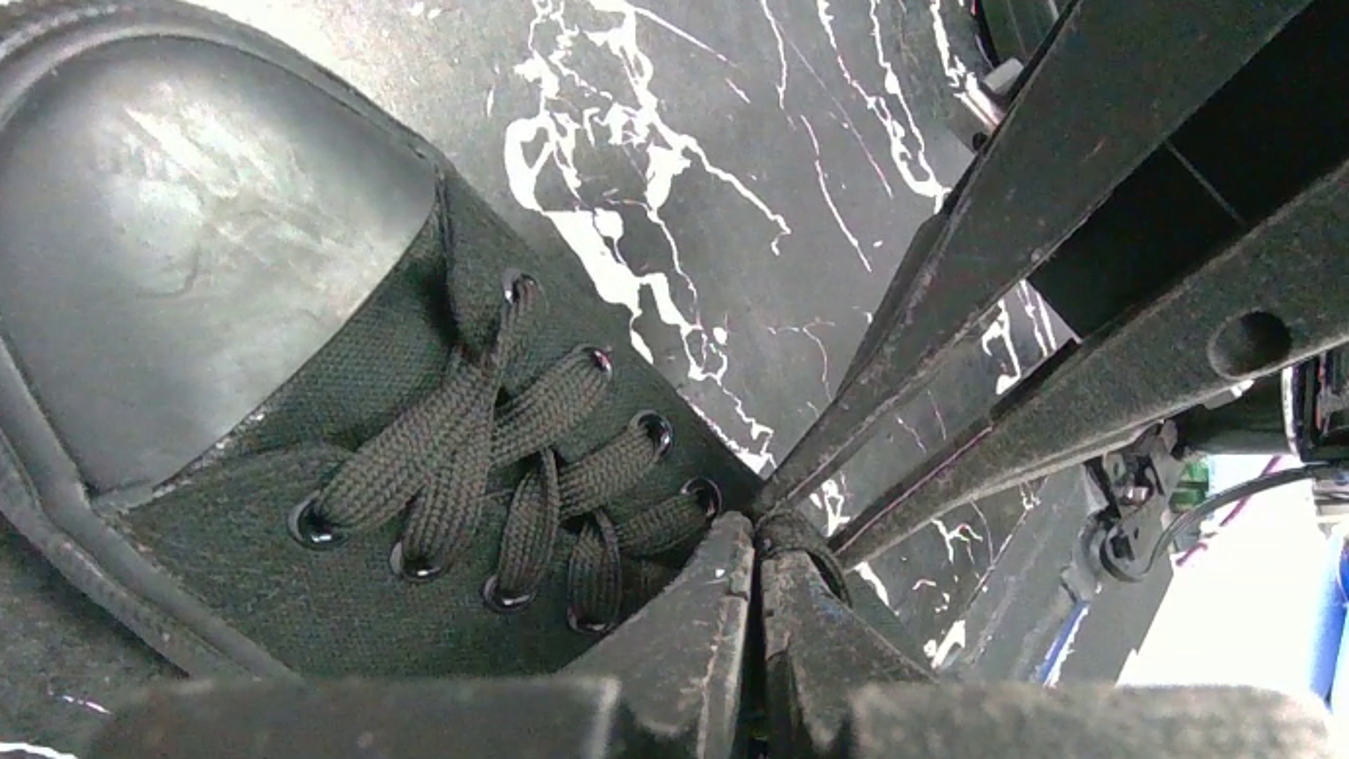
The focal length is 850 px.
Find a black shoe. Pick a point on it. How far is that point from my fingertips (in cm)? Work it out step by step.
Where the fingertips would meet: at (755, 540), depth ≈ 14.9 cm
Black shoe: at (326, 432), depth ≈ 12.5 cm
Forward = object depth − fingertip depth = 12.5 − 14.9 = -2.4 cm
Right of the fingertips ≈ -6.3 cm
Down from the fingertips ≈ -1.9 cm
Total distance = √(forward² + right² + down²) = √((-2.4)² + (-6.3)² + (-1.9)²) = 7.0 cm
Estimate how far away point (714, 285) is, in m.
0.231
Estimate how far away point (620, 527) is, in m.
0.149
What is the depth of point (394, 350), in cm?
12.9
